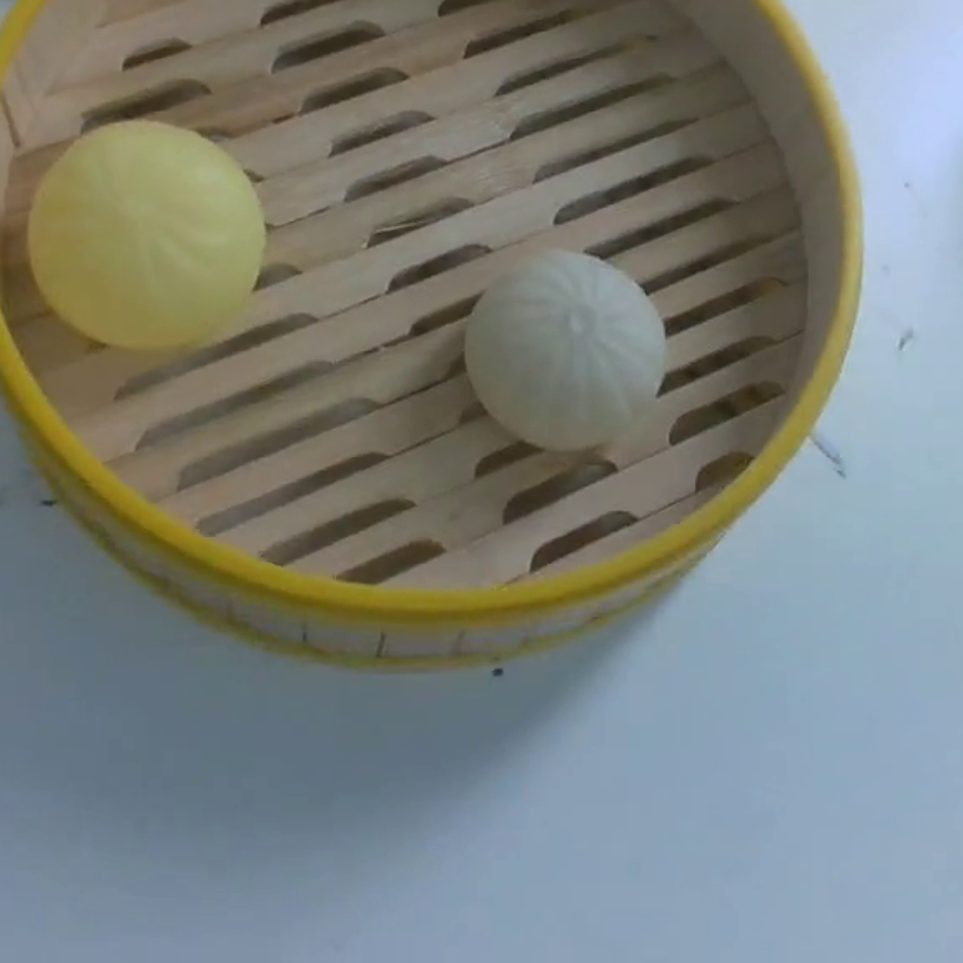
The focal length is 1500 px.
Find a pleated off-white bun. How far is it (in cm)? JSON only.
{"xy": [566, 346], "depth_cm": 36.8}
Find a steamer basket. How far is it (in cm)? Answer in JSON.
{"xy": [388, 602], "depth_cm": 33.0}
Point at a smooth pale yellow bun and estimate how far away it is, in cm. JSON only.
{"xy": [142, 237], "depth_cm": 35.1}
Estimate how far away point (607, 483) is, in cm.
38.8
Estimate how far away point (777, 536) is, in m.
0.43
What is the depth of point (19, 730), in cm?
36.5
